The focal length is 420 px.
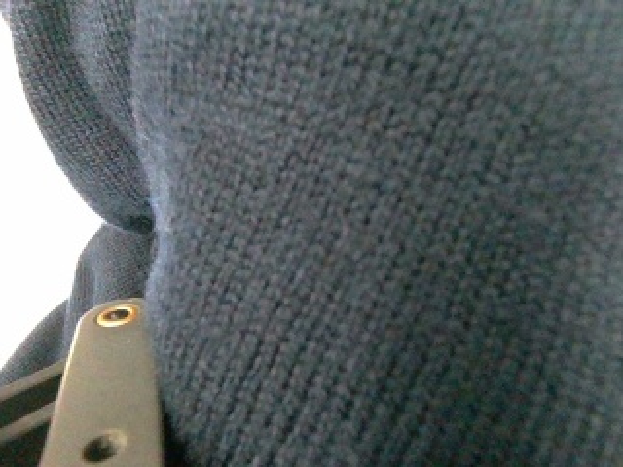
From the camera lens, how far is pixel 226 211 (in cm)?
6.2

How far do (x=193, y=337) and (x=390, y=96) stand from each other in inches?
1.80

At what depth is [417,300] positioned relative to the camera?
0.182 ft

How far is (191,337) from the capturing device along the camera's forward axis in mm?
66

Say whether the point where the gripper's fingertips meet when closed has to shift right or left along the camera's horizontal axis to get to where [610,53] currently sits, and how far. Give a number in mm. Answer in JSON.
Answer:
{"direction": "right", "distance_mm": 24}

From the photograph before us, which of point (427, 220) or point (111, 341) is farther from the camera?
point (111, 341)

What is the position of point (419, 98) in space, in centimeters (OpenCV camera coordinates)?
(1.4, -1.7, 5.3)

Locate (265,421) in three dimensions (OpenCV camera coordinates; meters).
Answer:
(-0.006, 0.026, 0.059)

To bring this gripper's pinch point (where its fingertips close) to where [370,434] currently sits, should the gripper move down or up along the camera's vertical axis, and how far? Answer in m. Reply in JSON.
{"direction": "down", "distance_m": 0.019}

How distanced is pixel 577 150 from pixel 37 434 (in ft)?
0.314

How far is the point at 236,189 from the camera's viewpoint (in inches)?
2.42

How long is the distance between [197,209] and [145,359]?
0.101ft

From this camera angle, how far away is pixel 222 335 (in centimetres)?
6.3

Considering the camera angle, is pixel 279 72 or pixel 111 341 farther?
pixel 111 341

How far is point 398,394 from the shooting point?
0.182ft

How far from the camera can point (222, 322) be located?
0.207 feet

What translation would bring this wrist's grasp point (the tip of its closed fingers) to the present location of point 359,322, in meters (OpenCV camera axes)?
(-0.009, 0.004, -0.057)

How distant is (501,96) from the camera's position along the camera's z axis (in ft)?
0.172

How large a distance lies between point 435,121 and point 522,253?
21 millimetres

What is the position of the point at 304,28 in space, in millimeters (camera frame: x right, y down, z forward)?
(-1, -26, 54)

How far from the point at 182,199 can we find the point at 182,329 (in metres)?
0.020

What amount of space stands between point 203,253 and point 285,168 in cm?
1.9

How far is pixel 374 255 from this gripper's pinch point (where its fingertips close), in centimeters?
5.8

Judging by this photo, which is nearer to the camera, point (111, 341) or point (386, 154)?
point (386, 154)

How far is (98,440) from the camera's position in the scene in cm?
6.2
